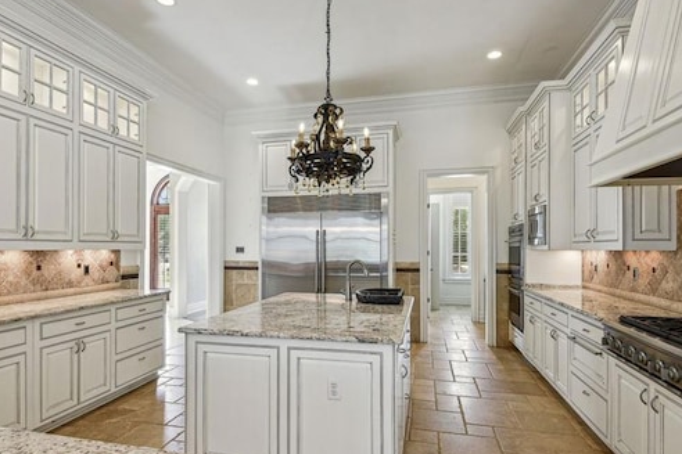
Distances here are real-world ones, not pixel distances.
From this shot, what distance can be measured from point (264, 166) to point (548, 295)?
368 cm

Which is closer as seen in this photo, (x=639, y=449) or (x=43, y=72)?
(x=639, y=449)

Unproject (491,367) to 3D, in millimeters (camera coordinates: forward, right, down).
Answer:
(4553, 1620, 1528)

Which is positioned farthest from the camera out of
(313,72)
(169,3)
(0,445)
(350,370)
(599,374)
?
(313,72)

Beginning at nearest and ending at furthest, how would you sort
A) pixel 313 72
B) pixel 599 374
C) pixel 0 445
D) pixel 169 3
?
pixel 0 445
pixel 599 374
pixel 169 3
pixel 313 72

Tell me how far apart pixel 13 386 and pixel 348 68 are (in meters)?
4.22

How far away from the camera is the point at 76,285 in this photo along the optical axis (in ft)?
11.9

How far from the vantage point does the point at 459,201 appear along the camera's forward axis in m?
8.90

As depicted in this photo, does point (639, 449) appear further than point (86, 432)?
No

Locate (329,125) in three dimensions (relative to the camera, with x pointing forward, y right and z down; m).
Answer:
(2.93, -0.09, -0.72)

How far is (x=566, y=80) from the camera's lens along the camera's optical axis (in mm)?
3988

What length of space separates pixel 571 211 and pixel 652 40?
6.31 ft

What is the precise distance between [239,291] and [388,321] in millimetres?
4136

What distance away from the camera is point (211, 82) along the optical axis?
5114 mm

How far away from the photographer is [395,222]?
5.67 m

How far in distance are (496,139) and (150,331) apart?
4.73 meters

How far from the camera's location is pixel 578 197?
3740mm

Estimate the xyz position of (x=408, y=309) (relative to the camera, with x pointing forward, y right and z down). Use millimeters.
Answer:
(2893, 461, 575)

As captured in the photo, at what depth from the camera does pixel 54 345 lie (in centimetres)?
278

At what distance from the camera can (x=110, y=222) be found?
3.55 metres

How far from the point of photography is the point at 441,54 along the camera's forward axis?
14.7 feet

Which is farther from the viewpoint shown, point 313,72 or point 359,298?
point 313,72

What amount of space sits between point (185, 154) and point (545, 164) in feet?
13.6
